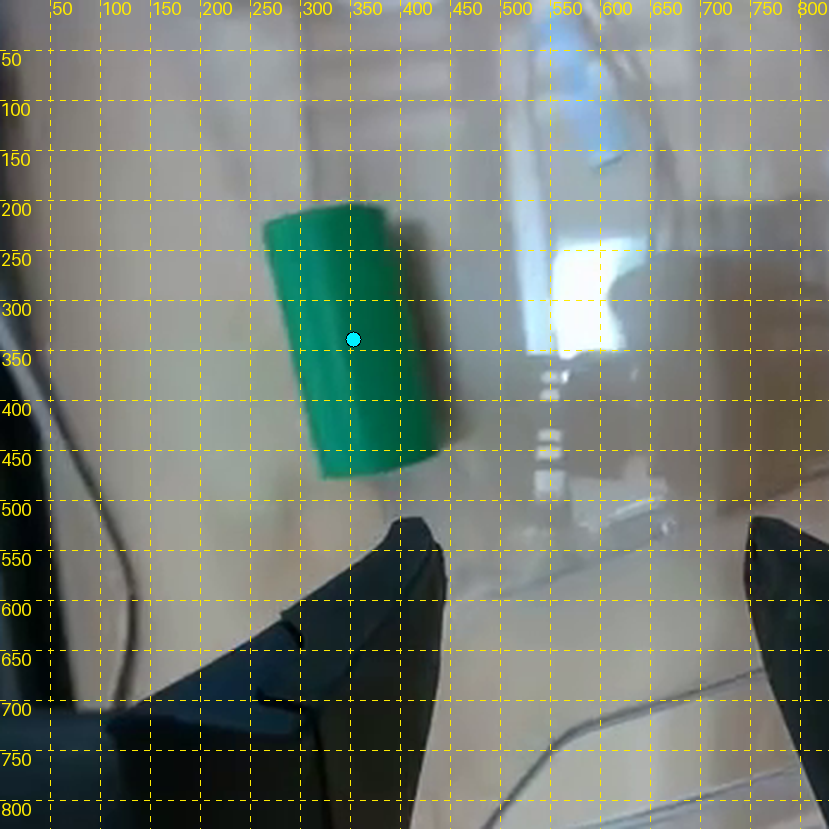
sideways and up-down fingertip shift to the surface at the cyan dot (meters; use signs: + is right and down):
(-0.049, -0.014)
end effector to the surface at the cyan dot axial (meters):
0.074
